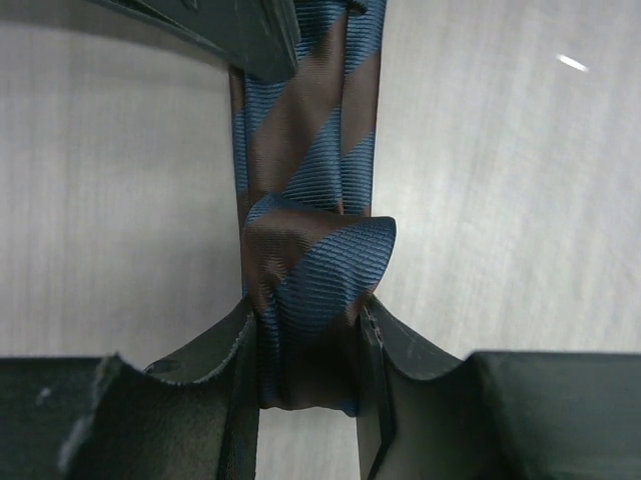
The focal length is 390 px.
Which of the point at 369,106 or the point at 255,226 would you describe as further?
the point at 369,106

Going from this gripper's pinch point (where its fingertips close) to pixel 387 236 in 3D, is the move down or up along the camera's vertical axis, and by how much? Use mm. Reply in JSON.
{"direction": "up", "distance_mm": 20}

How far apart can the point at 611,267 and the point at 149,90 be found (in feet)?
0.649

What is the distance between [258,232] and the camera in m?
0.117

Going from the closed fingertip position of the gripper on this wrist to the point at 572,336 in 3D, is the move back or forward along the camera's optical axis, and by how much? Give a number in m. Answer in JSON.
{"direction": "forward", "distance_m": 0.019}

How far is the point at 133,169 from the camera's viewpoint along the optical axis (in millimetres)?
146

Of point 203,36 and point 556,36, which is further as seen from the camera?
point 556,36

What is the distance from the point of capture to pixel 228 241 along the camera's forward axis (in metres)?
0.153

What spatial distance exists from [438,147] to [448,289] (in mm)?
57

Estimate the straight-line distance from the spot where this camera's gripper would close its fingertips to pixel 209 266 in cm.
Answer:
4.1

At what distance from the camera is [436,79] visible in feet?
0.484

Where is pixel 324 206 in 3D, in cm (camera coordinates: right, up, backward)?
(0.1, 1.3, -14.2)

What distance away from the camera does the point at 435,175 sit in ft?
0.503

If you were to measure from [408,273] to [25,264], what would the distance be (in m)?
0.149

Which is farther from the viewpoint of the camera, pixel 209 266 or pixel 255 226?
pixel 209 266

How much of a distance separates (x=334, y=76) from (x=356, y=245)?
64 millimetres

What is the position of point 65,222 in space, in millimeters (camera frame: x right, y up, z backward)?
(-97, 7, -148)

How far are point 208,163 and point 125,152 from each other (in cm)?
3.1

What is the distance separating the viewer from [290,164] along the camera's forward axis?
144 millimetres

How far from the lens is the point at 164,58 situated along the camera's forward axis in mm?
141

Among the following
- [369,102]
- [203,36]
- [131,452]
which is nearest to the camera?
[131,452]

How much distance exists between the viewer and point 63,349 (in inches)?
6.12

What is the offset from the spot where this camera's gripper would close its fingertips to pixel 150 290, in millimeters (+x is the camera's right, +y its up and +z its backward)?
(-64, -1, -4)

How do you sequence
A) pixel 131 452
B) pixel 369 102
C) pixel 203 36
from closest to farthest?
1. pixel 131 452
2. pixel 203 36
3. pixel 369 102

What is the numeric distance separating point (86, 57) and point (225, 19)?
63mm

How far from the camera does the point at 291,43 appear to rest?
0.404 feet

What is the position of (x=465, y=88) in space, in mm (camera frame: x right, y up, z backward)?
(55, 59, -149)
